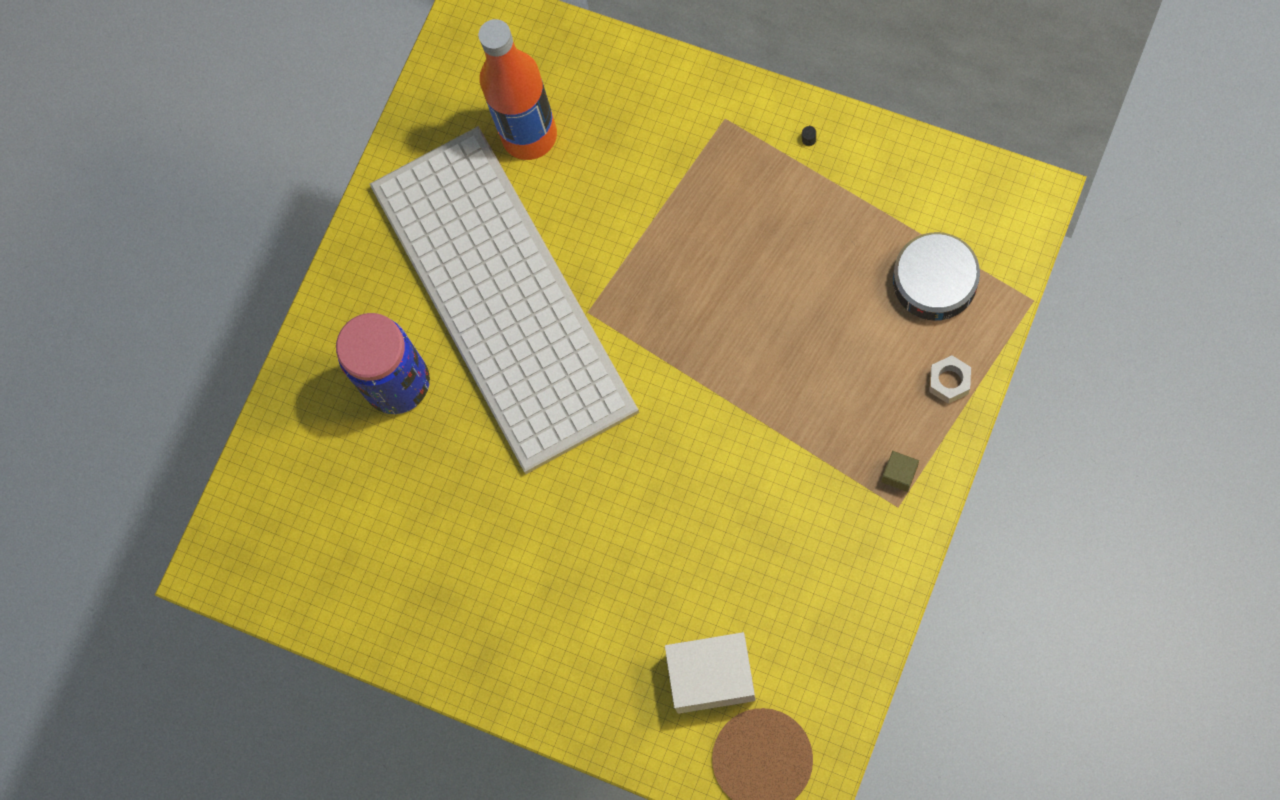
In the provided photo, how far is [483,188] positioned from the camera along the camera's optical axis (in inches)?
77.24

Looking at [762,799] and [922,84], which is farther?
[922,84]

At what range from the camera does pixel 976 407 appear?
6.129ft

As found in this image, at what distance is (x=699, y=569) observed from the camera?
1847mm

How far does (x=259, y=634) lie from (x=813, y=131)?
76.0 centimetres

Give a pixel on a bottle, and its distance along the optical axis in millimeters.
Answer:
[515,94], 1839 millimeters

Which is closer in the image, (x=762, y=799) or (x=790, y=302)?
(x=762, y=799)

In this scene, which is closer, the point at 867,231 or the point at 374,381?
the point at 374,381

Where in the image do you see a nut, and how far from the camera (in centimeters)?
(956, 368), 186.6 centimeters

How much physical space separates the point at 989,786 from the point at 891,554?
2.725 ft

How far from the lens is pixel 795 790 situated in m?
1.778

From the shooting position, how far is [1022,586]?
102.84 inches

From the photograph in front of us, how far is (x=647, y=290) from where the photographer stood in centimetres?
193.0

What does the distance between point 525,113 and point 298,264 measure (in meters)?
1.044

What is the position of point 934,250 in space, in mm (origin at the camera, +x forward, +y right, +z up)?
(1879, 294, 149)

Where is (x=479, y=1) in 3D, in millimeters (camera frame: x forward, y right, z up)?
(2037, -174, 432)

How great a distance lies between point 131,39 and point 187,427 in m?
0.650

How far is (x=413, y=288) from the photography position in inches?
76.90

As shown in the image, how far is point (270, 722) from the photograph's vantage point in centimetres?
264.9
